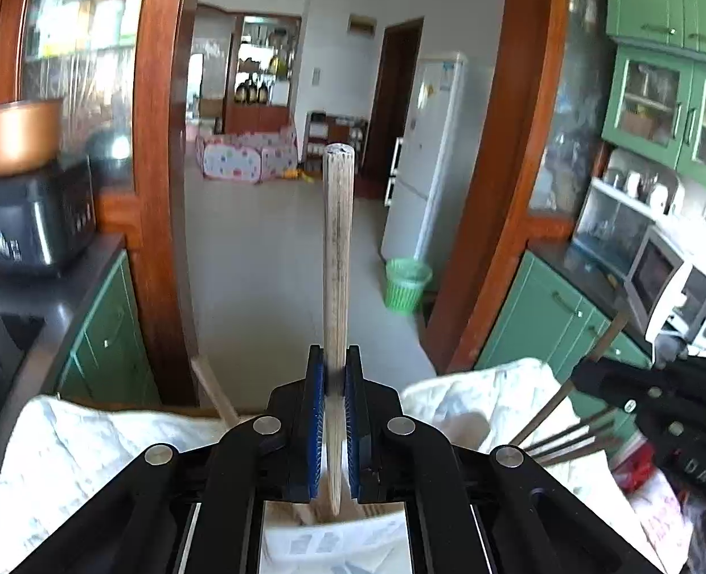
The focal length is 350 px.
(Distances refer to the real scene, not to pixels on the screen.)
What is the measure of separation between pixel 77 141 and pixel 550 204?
1.689 meters

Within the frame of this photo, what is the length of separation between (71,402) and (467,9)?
3176 millimetres

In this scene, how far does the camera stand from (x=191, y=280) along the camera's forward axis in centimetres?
195.7

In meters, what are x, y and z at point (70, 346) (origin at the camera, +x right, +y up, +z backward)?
(-0.491, -0.113, -0.462)

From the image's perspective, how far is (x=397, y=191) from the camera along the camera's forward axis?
7.377ft

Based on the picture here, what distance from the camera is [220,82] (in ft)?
12.742

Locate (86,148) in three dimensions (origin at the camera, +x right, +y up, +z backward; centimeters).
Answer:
(-70.9, 36.0, -68.4)

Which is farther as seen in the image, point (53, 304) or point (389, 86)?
point (389, 86)

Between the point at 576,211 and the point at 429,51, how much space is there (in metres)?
2.261

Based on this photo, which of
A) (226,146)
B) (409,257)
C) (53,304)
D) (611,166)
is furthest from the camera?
(226,146)

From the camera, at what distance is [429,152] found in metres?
1.843

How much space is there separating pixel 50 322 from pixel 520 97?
1.465 m

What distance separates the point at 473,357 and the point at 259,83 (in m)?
4.258

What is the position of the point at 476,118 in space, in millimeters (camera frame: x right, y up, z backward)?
(683, 902, -1665)

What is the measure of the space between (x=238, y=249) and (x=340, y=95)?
103.04 inches

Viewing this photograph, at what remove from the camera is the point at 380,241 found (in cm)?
283.3

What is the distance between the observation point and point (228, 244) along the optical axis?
7.909 ft

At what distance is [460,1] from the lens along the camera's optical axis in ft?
6.778

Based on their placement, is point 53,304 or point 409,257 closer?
point 53,304

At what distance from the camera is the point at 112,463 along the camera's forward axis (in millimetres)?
288

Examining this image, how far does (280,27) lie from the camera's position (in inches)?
140.80

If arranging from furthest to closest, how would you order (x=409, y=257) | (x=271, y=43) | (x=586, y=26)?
(x=271, y=43) → (x=409, y=257) → (x=586, y=26)

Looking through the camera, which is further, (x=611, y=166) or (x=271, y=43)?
(x=271, y=43)
